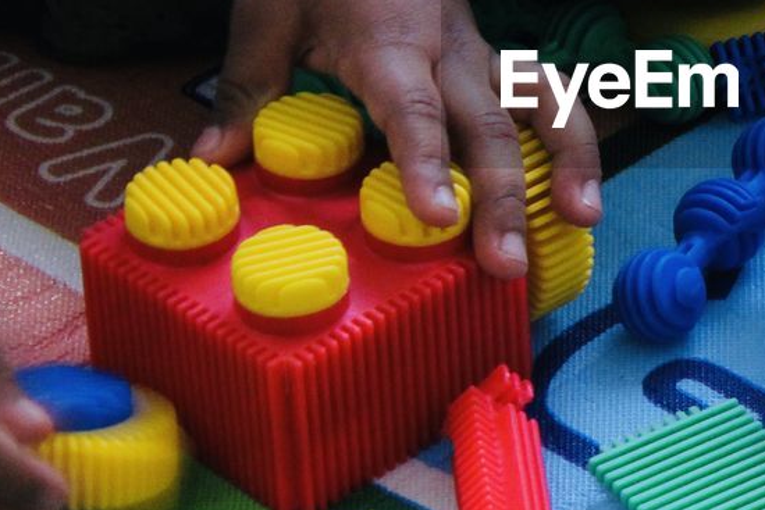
Question: Depth of the red building block at 306,366 from the viewer? In m, please. Round it. Leave out the unit.
Answer: 0.74

